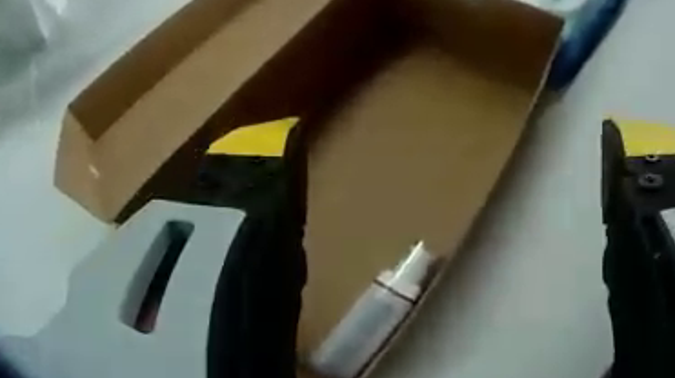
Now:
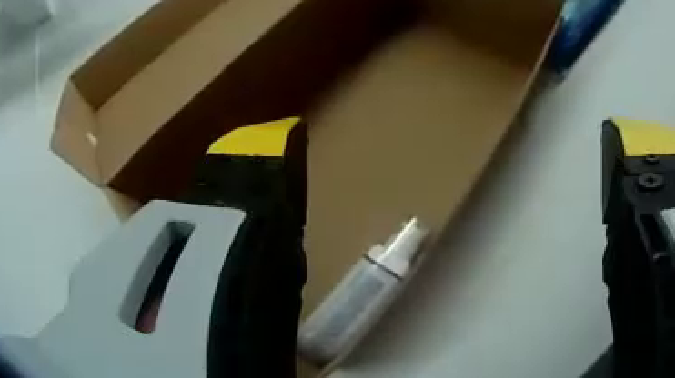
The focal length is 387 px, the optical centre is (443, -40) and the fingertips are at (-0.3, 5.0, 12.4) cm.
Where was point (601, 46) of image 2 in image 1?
[600, 60]
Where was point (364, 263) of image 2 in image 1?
[375, 288]
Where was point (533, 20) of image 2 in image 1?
[533, 42]
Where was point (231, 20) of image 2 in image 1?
[229, 47]
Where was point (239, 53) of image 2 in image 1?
[238, 84]
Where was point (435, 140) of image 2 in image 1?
[440, 165]
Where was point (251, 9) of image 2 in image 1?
[249, 36]
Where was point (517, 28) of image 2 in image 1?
[517, 50]
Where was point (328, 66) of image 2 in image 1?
[329, 91]
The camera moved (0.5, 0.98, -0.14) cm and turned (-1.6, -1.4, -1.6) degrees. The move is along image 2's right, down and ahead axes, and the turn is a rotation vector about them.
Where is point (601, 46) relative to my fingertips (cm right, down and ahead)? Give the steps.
In image 1: (600, 60)
Lens distortion: too large to triangulate
Estimated depth ≈ 33.4 cm
Right of the camera ≈ 14.8 cm
Down from the camera ≈ 8.1 cm
From the fingertips = (right, down, depth) − fingertips = (14.8, 8.1, 33.4) − (-0.3, 5.0, 12.4) = (15.1, 3.1, 21.0) cm
Would the fingertips close on that exact spot? no
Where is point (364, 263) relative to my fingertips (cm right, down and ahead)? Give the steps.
In image 1: (375, 288)
Lens distortion: too large to triangulate
Estimated depth ≈ 16.7 cm
Right of the camera ≈ -4.5 cm
Down from the camera ≈ 17.4 cm
From the fingertips = (right, down, depth) − fingertips = (-4.5, 17.4, 16.7) − (-0.3, 5.0, 12.4) = (-4.2, 12.4, 4.3) cm
Would the fingertips close on that exact spot? no
